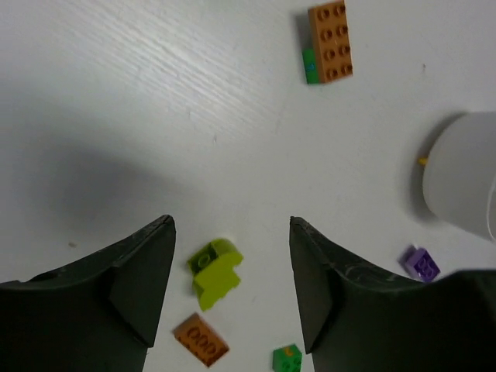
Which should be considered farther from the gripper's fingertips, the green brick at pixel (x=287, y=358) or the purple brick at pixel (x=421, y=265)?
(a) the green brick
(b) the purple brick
b
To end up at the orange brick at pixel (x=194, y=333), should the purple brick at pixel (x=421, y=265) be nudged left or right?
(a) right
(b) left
b
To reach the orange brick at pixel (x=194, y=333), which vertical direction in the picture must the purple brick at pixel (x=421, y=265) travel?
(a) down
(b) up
a
